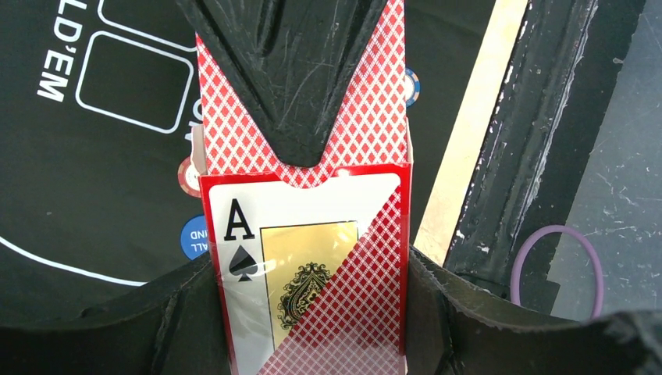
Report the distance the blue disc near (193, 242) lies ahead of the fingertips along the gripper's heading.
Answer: I'd say 9.6 cm.
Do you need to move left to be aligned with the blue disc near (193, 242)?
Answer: yes
